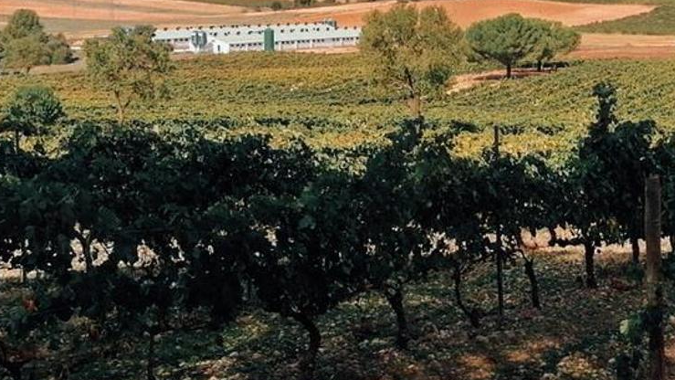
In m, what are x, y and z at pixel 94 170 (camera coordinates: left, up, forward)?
(3.48, 0.28, 11.66)

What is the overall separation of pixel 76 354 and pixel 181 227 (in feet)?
9.86

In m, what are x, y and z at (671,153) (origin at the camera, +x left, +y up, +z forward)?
(-5.71, 0.65, 14.86)

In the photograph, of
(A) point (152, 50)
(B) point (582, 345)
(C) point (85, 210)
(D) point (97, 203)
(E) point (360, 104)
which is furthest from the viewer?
(E) point (360, 104)

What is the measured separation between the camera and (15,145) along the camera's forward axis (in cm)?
1466

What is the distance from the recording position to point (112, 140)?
15.2 m

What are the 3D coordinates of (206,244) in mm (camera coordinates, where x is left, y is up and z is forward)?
(1382, -575, 8723)

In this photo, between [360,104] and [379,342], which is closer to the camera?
[379,342]

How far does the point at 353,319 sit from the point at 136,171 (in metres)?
4.52

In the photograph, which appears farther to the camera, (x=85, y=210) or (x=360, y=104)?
(x=360, y=104)

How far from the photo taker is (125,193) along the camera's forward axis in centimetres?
1097

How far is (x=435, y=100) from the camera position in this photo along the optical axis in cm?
6336

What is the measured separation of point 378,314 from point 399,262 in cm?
323

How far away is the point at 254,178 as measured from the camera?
12.7 meters

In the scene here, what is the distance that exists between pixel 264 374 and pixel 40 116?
28770mm

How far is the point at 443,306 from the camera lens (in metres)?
14.9

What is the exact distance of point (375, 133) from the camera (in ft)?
145

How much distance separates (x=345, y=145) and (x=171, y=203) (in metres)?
28.1

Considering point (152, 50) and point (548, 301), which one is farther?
point (152, 50)

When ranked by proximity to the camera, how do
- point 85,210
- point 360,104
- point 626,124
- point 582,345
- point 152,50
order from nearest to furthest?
point 85,210
point 582,345
point 626,124
point 152,50
point 360,104

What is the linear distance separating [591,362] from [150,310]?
5.70 metres

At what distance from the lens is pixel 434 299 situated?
15450 millimetres

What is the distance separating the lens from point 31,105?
4393 centimetres
